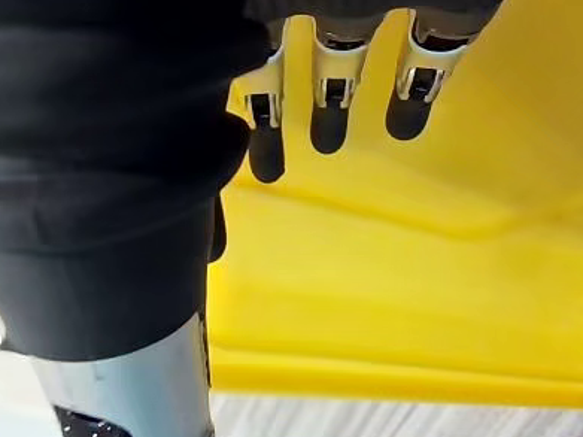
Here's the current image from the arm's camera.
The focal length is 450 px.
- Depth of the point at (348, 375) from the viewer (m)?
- Around 0.239 m.
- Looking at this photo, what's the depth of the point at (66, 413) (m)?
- Around 0.064 m.
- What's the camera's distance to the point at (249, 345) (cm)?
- Around 22.1 cm.
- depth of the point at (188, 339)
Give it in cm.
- Around 6.7 cm.
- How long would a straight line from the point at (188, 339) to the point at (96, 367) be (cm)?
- Around 1.4 cm.
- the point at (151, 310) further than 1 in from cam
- Yes.
